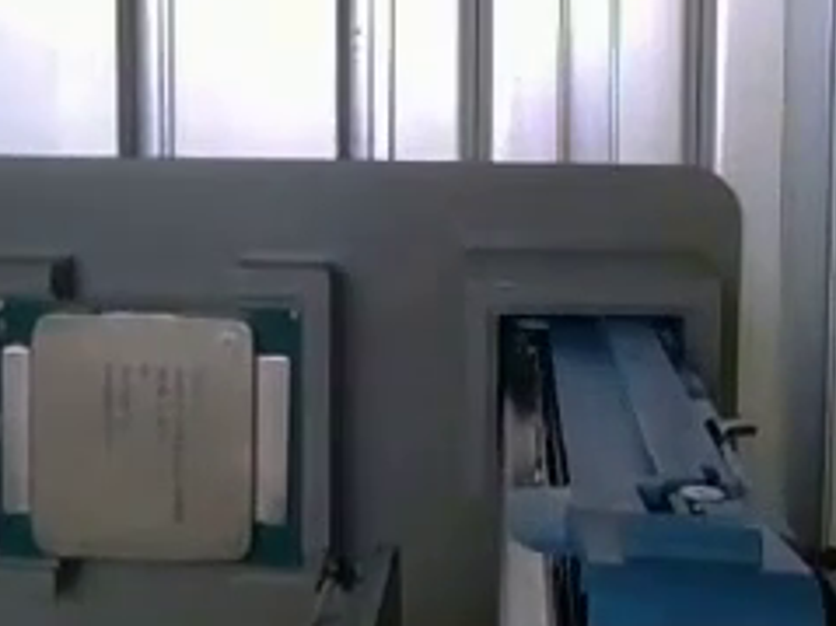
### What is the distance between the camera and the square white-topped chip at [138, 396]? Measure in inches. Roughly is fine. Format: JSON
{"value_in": 9}

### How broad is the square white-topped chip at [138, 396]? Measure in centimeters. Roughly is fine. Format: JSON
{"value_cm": 4}

